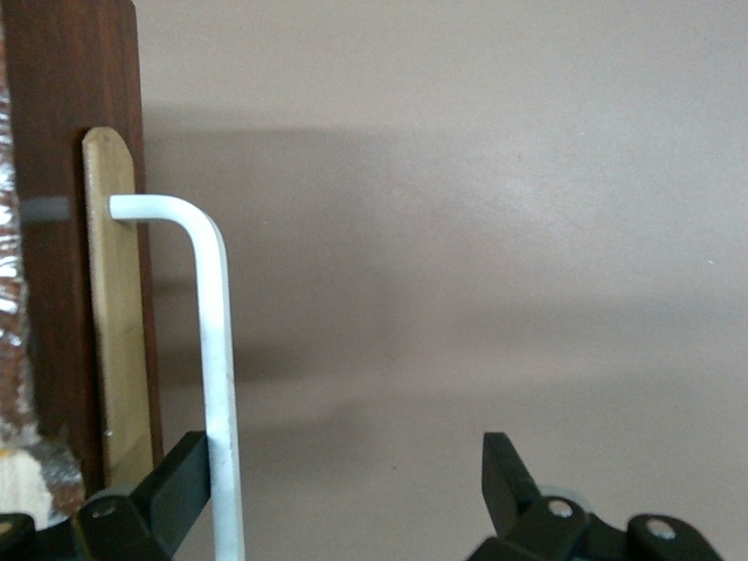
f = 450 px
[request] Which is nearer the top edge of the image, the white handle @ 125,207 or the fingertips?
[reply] The white handle @ 125,207 is nearer the top of the image than the fingertips.
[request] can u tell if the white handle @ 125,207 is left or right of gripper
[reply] I'm going with left.
